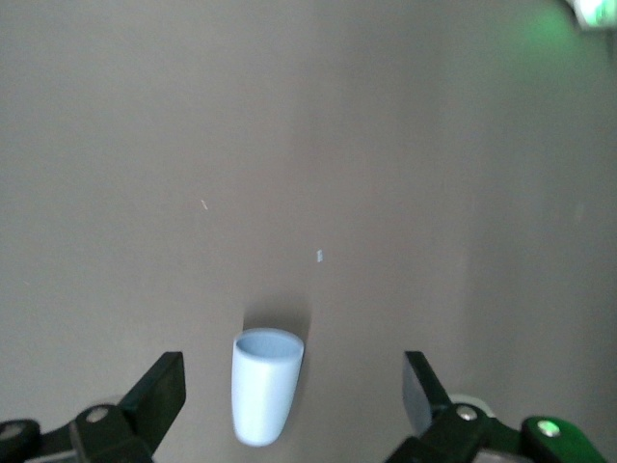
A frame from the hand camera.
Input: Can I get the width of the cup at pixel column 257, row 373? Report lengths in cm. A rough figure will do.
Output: About 7 centimeters
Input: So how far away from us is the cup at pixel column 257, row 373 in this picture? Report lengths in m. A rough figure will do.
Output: About 0.39 meters
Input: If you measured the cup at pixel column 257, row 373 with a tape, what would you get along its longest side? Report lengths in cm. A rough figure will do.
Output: About 13 centimeters
